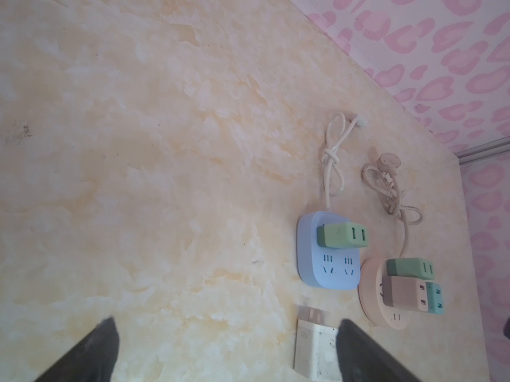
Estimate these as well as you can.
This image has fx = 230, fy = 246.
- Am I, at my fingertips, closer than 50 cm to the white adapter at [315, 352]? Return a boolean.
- true
